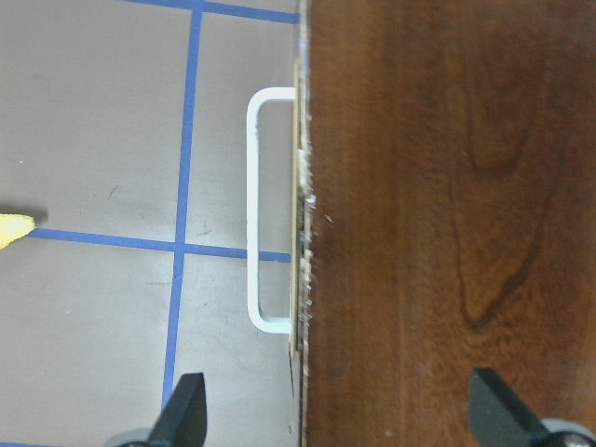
How far apart, point to point, are pixel (x=440, y=155) and pixel (x=248, y=34)? I need it in cm.
Answer: 26.5 centimeters
How far from the camera would you say pixel (x=559, y=379) is? I need it in cm.
Answer: 26.4 centimeters
depth from camera for pixel (x=248, y=34)
I need it in cm.
Answer: 42.0 centimeters
camera to pixel (x=453, y=68) distance pls
I need it in cm.
Answer: 23.6 centimeters
